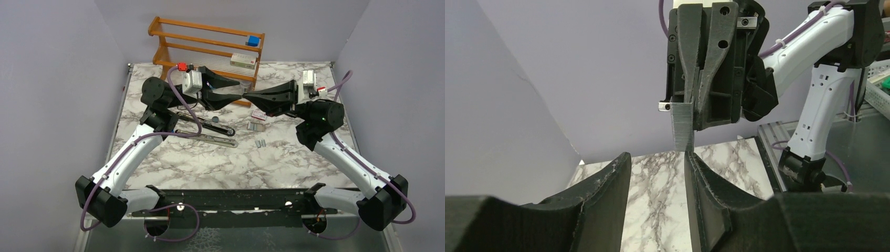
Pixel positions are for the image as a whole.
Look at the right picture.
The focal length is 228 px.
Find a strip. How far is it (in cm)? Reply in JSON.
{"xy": [682, 126], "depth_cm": 13.7}
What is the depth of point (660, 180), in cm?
76.1
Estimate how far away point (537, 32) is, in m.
0.698
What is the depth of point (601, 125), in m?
0.884
